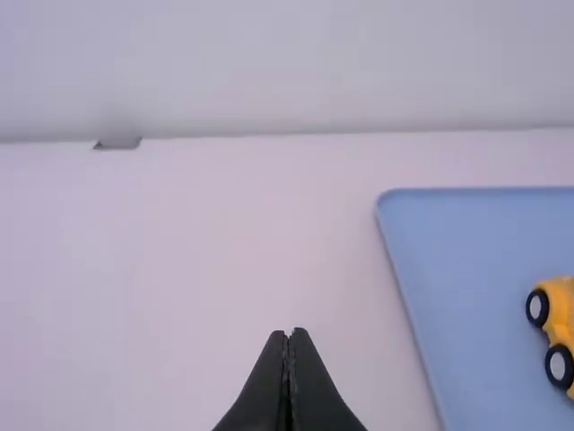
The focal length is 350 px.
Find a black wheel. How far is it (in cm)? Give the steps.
Location: (559, 364)
Endpoints: (559, 344), (559, 388)
Apparent size = 388 - 344 = 44 px
Actual size: about 2.8 cm
Depth = focal length * actual size / apparent size = 350 * 2.8 / 44 = 22.3 cm
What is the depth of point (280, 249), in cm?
34.6
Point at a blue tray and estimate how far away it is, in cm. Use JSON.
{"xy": [471, 250], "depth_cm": 33.8}
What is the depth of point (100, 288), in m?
0.31
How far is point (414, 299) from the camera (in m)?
0.30
